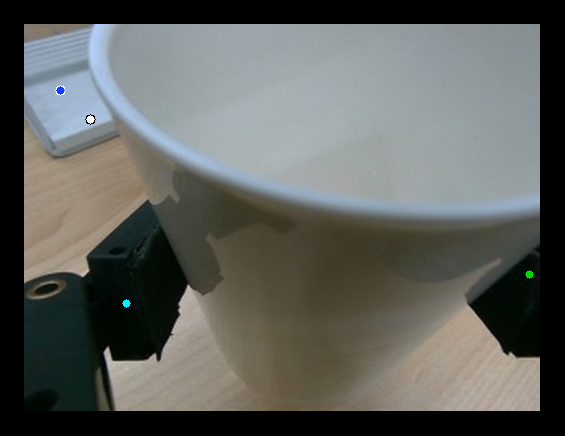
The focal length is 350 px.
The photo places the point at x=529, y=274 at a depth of seven centimetres.
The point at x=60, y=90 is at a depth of twenty-seven centimetres.
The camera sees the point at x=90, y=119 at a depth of twenty-five centimetres.
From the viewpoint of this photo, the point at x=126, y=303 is seven centimetres away.
